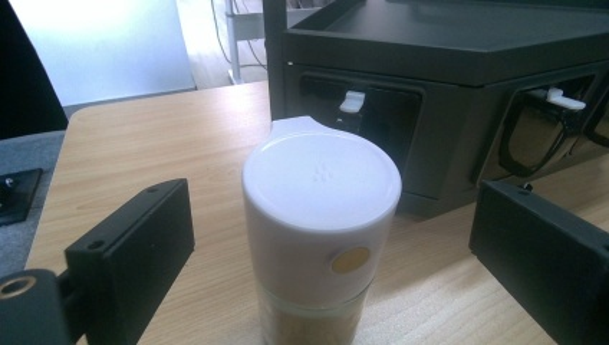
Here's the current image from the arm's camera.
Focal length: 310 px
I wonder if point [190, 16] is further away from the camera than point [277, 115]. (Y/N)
Y

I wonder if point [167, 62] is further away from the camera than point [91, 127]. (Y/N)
Y

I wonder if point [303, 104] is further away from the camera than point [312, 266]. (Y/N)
Y

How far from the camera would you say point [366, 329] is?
0.182 metres

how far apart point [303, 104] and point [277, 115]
0.020 metres

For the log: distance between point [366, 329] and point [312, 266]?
0.102 metres

